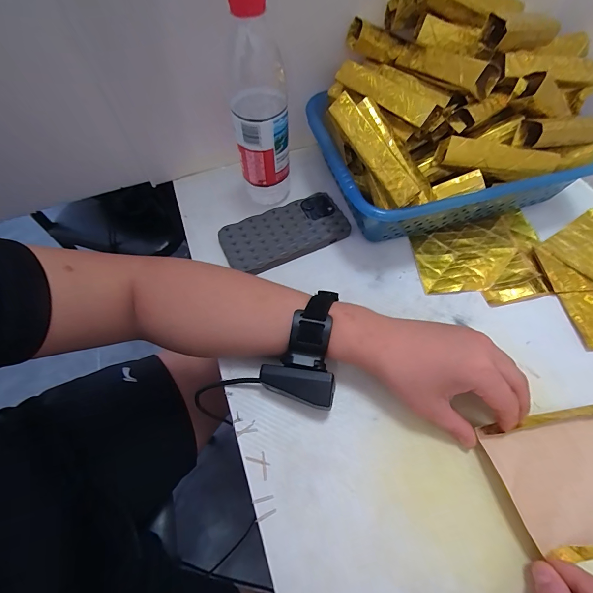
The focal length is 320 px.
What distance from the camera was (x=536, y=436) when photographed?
29.7 centimetres

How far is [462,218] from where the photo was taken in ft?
1.338

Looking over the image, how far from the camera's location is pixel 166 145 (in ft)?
1.317

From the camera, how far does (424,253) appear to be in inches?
16.13

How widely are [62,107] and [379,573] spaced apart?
0.519m

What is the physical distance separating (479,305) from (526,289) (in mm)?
62

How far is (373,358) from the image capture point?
0.924 ft

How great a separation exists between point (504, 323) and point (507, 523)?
194 mm

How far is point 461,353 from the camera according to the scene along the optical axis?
0.257 meters

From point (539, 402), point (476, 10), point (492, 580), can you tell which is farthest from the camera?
point (476, 10)

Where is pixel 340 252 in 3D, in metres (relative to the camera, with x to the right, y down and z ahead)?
(0.056, -0.056, 0.415)

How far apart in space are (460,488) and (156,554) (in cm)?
42.7

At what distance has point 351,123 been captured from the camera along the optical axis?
0.337 m

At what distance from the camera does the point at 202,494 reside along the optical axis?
36.38 inches

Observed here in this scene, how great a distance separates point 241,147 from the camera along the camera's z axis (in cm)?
37.5

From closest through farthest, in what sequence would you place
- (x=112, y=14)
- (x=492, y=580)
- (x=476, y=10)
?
(x=112, y=14) → (x=492, y=580) → (x=476, y=10)

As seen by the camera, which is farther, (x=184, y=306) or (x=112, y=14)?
(x=184, y=306)

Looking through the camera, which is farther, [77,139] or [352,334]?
[77,139]

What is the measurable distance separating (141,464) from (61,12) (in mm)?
563

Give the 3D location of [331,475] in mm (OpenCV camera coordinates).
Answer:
(31, 161, 292)

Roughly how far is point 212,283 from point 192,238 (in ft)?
0.467

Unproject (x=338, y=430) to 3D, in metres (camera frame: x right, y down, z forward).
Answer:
(0.040, 0.129, 0.311)

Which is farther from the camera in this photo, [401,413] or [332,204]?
[332,204]
